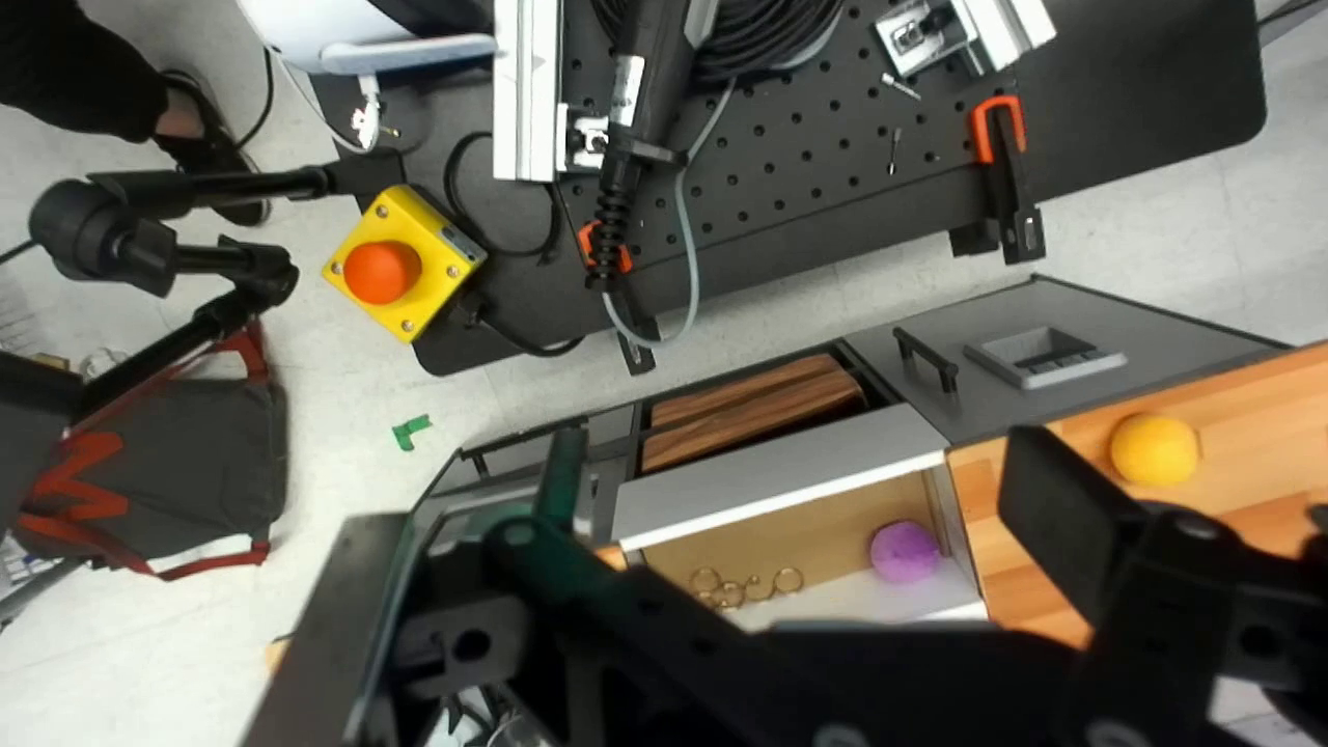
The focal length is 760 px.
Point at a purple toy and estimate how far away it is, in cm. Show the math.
Position in the image: (904, 551)
Endpoints: (873, 568), (935, 537)
Apparent size = sqrt((935 - 873)^2 + (568 - 537)^2) = 69 px
Real size: about 7.5 cm
Depth = focal length * real size / apparent size = 760 * 7.5 / 69 = 82.6 cm
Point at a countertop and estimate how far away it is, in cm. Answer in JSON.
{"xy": [1260, 405], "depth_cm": 69.3}
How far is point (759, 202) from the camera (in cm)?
60.7
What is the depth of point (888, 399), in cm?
95.6
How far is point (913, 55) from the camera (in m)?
0.565
